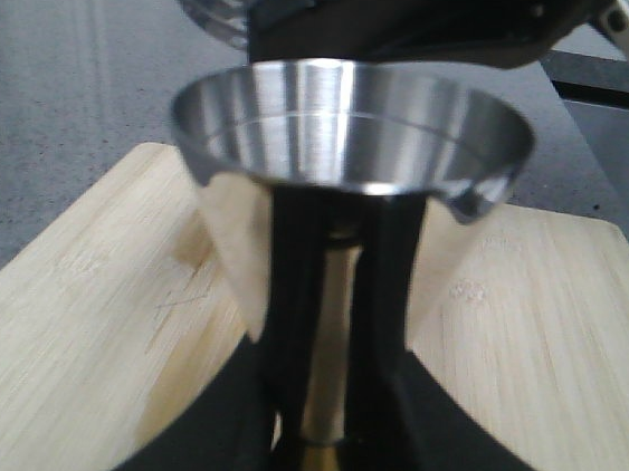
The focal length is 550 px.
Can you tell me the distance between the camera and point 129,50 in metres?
0.513

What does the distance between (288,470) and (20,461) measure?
0.104 m

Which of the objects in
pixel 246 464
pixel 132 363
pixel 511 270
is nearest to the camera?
pixel 246 464

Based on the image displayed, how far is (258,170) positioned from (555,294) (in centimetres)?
20.3

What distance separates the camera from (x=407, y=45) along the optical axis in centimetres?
11.8

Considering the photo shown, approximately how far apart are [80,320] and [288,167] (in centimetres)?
14.9

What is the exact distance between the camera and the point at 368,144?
0.292 ft

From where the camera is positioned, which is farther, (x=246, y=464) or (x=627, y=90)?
(x=627, y=90)

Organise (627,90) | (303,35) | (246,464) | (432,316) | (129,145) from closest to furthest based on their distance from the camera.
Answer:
(246,464) → (303,35) → (432,316) → (129,145) → (627,90)

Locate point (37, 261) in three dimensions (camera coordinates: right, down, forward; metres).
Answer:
(-0.113, 0.010, 0.230)

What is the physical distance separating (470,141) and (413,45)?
1.92 inches

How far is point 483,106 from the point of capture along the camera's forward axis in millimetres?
78

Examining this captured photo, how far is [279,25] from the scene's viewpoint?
0.096 m

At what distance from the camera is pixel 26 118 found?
0.377 metres

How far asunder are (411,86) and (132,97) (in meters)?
0.384

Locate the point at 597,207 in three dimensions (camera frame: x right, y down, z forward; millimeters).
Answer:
(184, -19, 358)

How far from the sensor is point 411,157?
0.278 ft

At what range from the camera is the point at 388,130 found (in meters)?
0.088

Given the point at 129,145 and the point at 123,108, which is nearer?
the point at 129,145

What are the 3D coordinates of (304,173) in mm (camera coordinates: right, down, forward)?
(-2, -10, 89)

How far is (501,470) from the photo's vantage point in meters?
0.068

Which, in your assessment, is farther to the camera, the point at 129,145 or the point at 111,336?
the point at 129,145

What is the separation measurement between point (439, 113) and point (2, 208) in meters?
0.274
